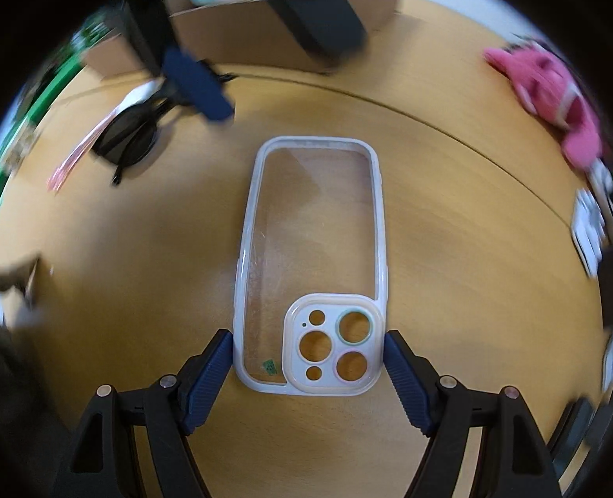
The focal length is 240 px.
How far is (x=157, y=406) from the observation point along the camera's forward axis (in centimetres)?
5.3

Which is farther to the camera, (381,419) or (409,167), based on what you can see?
(409,167)

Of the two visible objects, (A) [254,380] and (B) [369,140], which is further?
(B) [369,140]

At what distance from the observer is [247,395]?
110mm

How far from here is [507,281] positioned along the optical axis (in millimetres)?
123

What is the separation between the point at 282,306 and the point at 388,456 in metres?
0.112

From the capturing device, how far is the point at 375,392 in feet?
0.353

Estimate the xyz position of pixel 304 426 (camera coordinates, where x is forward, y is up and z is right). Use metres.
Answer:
(0.103, -0.095, -0.001)

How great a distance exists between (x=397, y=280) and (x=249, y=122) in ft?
0.508

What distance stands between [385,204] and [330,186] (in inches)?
1.43

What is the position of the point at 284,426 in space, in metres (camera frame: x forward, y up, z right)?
(0.103, -0.096, -0.012)

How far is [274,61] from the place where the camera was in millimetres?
184

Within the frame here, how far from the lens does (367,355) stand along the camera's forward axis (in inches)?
4.15

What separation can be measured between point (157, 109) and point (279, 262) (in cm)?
19.5

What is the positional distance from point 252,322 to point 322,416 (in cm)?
6.5

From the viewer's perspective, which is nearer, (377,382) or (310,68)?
(377,382)

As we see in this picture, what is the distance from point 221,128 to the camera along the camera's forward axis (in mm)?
166

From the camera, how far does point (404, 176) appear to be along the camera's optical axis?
0.476ft

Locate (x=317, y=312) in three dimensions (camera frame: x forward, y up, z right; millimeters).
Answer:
(116, -31, 5)

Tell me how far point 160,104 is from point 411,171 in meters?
0.234

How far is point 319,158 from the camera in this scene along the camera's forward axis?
6.05 inches
